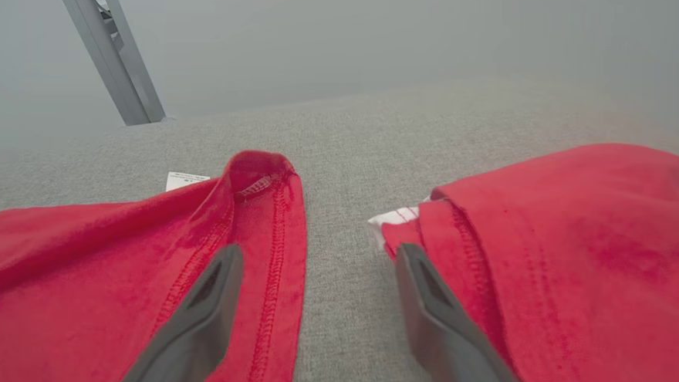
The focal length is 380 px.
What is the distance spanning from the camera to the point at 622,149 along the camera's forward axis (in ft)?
0.573

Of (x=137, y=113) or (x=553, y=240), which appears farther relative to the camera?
(x=137, y=113)

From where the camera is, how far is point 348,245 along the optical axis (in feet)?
0.631

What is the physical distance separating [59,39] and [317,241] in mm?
597

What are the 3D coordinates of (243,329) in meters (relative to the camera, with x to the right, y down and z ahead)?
(-0.040, 0.057, 0.152)

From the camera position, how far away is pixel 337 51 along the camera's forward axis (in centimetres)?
60.2

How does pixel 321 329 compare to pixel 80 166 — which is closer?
pixel 321 329

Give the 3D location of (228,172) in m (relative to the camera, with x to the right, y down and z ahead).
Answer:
(-0.059, -0.010, 0.198)

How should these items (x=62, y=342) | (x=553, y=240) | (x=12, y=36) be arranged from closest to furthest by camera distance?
1. (x=553, y=240)
2. (x=62, y=342)
3. (x=12, y=36)

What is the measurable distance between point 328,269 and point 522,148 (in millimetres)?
161

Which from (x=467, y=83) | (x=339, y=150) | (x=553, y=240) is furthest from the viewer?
(x=467, y=83)

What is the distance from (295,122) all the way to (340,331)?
0.204m

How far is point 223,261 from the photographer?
0.311 feet

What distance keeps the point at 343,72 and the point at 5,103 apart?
0.562m

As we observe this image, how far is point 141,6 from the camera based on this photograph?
548 millimetres

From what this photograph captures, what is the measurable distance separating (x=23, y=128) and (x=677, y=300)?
841 millimetres

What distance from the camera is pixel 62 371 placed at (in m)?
0.135

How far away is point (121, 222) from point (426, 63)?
54.0 cm

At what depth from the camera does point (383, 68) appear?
0.620m

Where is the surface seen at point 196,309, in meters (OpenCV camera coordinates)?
(-0.031, 0.026, 0.079)

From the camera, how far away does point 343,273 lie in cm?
17.7

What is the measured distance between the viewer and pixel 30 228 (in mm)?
202

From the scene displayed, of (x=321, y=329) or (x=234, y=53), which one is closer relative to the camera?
(x=321, y=329)
